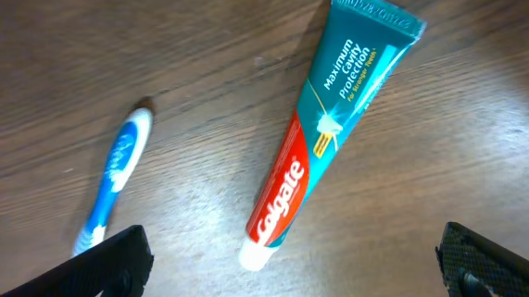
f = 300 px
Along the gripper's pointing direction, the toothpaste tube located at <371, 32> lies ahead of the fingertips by 4 centimetres.
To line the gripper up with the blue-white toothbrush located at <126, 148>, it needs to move 8 centimetres left.
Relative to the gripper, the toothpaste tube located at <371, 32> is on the right.
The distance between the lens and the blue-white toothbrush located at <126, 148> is 14 centimetres.
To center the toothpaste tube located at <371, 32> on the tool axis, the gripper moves 3 centimetres right and 6 centimetres up.
